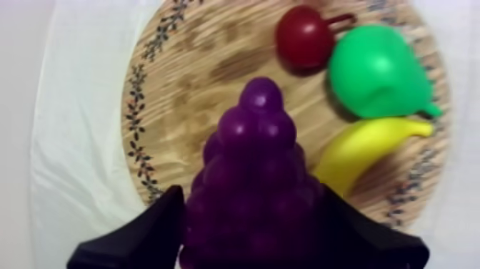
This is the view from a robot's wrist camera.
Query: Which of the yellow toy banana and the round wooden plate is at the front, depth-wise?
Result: The yellow toy banana
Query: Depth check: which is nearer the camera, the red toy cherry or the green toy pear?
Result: The green toy pear
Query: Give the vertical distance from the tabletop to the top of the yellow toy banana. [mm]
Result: 37 millimeters
